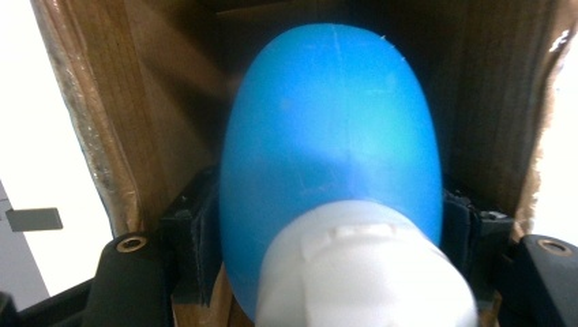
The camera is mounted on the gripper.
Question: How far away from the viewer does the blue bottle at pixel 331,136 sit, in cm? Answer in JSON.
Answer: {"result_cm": 6.8}

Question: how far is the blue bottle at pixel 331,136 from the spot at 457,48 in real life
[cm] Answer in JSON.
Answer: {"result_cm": 5.5}

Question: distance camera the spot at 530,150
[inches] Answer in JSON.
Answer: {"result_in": 2.4}

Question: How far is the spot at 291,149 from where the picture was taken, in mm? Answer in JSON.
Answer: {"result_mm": 69}

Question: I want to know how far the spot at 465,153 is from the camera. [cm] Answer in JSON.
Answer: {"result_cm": 7.7}

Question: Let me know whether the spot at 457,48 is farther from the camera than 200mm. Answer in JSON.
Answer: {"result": false}

